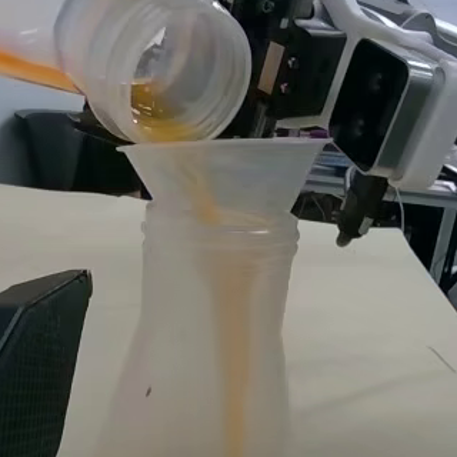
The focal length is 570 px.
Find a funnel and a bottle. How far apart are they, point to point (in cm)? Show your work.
Funnel: at (224, 180), depth ≈ 13.1 cm
Bottle: at (126, 56), depth ≈ 14.0 cm
Difference across the image ≈ 4.1 cm
Depth difference = 14.0 - 13.1 = 0.9 cm
Distance = √(difference across the image² + depth difference²) = √(4.1² + 0.9²) = 4.2 cm
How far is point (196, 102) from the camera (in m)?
0.145
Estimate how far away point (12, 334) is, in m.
0.069
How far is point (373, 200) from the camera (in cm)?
21.7
